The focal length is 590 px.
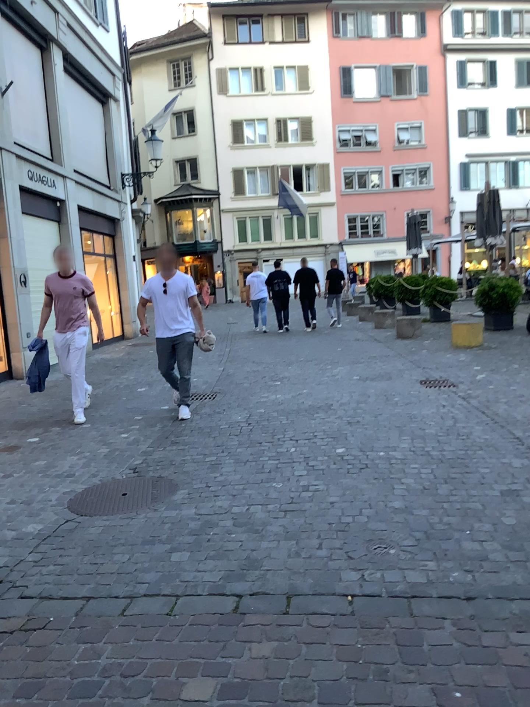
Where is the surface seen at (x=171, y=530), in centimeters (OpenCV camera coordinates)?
(-50, 100, 319)

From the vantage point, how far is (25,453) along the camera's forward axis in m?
4.89

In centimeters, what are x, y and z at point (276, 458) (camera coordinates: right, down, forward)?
(9, 83, 433)

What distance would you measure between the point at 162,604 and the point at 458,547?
1360mm

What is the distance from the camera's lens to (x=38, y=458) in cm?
473

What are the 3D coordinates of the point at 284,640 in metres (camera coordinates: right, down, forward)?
(0.07, 1.06, 2.11)

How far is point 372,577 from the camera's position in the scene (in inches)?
98.9

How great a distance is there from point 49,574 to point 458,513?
208 cm

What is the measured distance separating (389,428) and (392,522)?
1849mm

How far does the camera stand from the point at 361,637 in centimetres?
209

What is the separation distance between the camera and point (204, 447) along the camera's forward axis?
4785mm

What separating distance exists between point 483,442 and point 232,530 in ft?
7.18

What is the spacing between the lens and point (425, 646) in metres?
2.02

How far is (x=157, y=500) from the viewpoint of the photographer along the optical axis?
369 cm

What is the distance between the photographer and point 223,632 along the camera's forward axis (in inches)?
86.2

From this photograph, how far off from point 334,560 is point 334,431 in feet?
7.40

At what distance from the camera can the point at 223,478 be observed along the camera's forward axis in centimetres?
401
